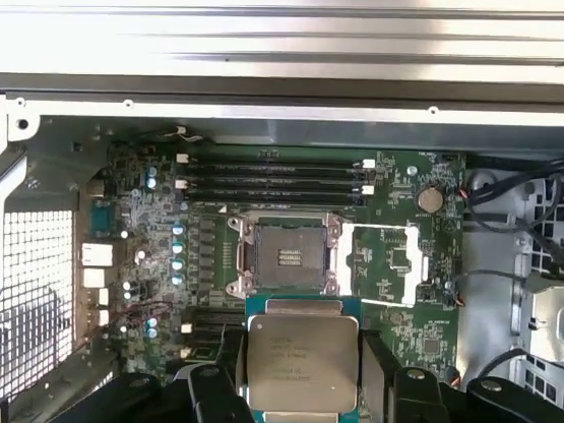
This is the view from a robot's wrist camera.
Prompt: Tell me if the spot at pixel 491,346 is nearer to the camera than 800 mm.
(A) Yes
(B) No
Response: (A) Yes

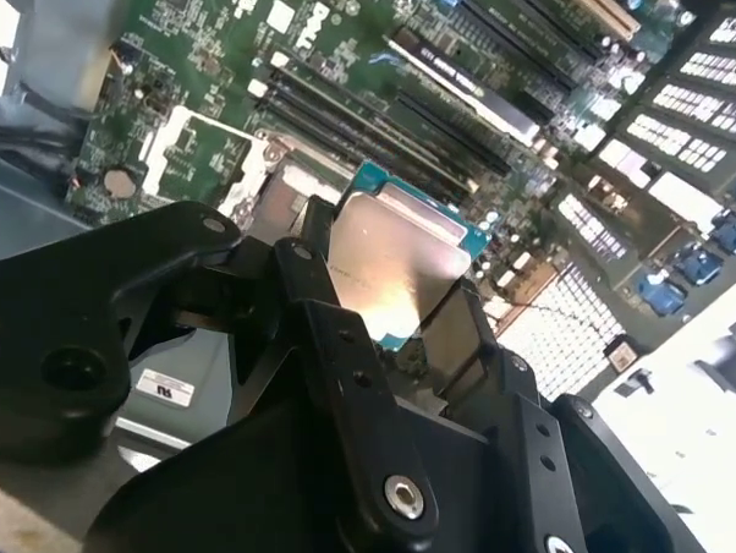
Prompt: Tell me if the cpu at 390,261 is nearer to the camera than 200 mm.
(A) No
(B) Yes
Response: (B) Yes

